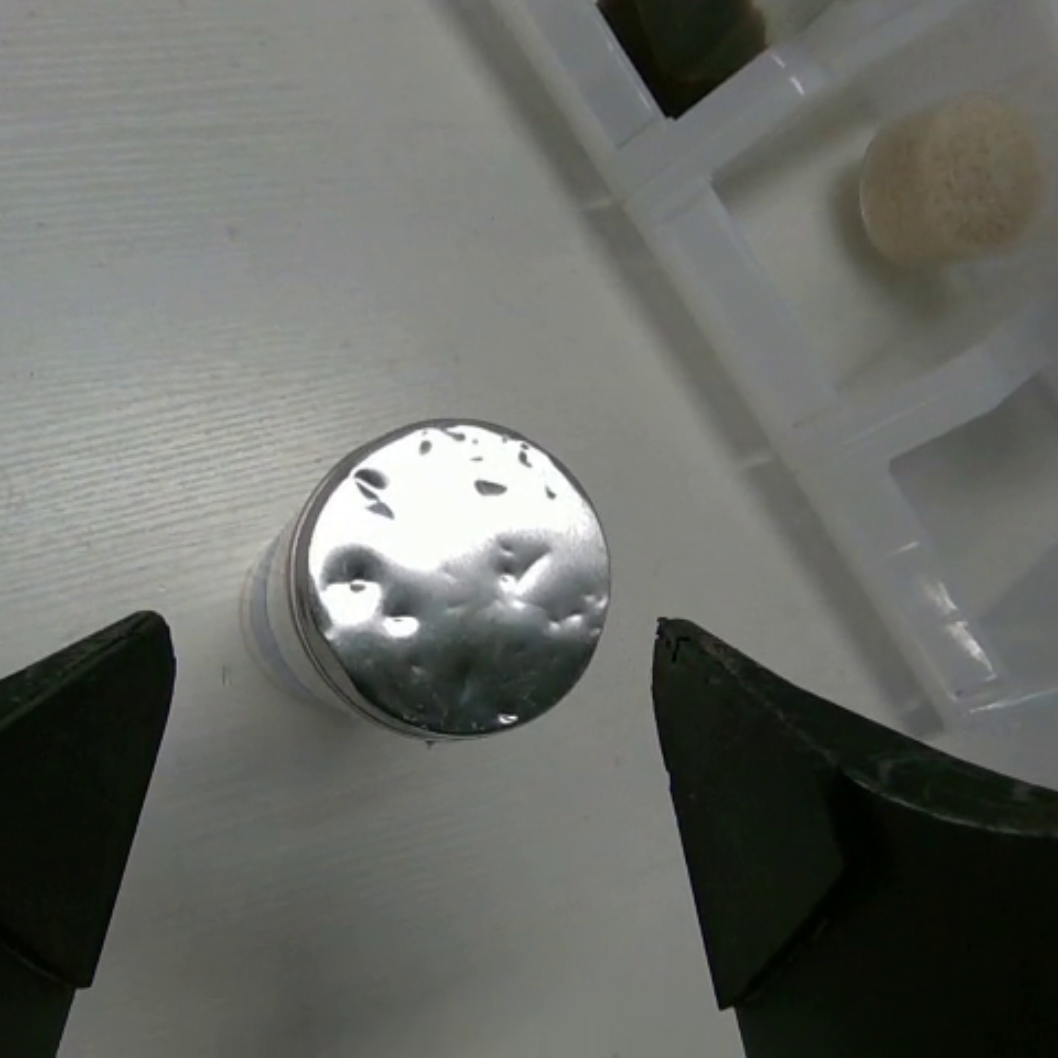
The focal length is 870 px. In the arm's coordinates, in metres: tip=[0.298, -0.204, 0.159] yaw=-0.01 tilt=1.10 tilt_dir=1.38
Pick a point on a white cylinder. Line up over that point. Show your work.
White cylinder: pixel (455, 576)
Where the gripper would land: (408, 634)
Error right in the picture ≈ 0.007 m
Error up in the picture ≈ 0.010 m
Picture right, in the arm's axes = (cos(yaw), sin(yaw)) = (cos(-0.01), sin(-0.01)) = (1.000, -0.010)
Picture up, in the arm's axes = (-sin(yaw), cos(yaw)) = (0.010, 1.000)
Move = error right * picture right + error up * picture up = 0.007 * (1.000, -0.010) + 0.010 * (0.010, 1.000) = (0.007, 0.010) m
New position = tip + move = (0.298, -0.204) + (0.007, 0.010) = (0.305, -0.194) m
Distance to move = sqrt(0.007^2 + 0.010^2) = 0.012 m
Already lined up (within 0.02 m)? 0.012 < 0.02, so yes
